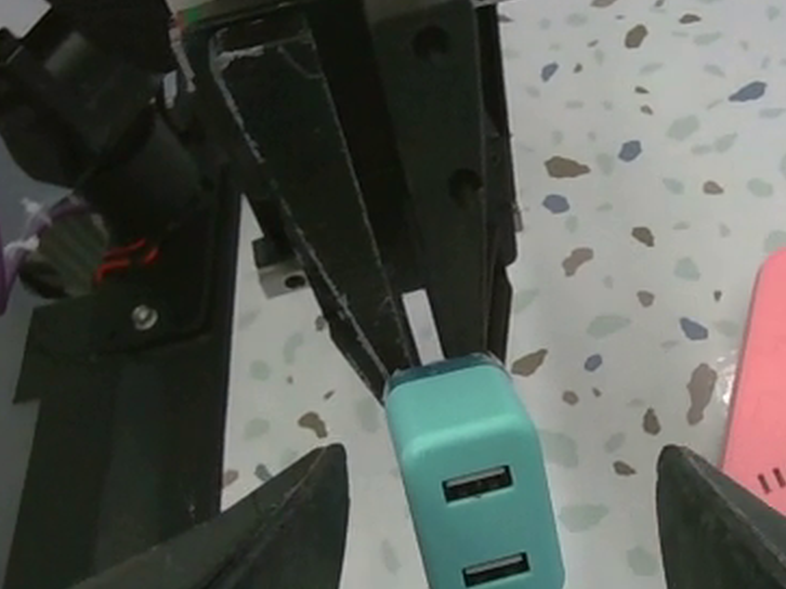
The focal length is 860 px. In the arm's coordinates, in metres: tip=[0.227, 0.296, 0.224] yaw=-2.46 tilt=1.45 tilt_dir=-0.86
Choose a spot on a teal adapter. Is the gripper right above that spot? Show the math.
Teal adapter: at (470, 453)
Spot straight below the gripper: (500, 466)
Gap right in the image ≈ -0.005 m
Gap up in the image ≈ 0.002 m
Image right, in the arm's axes = (cos(yaw), sin(yaw)) = (cos(-2.46), sin(-2.46)) = (-0.777, -0.630)
Image up, in the arm's axes = (-sin(yaw), cos(yaw)) = (0.630, -0.777)
Move = gap right × image right + gap up × image up = -0.005 × (-0.777, -0.630) + 0.002 × (0.630, -0.777) = (0.005, 0.002) m
Target = tip + move = (0.227, 0.296) + (0.005, 0.002) = (0.232, 0.298) m
Length of the move = √(0.005² + 0.002²) = 0.005 m
Lined up (within 0.02 m)? 0.005 < 0.02, so yes
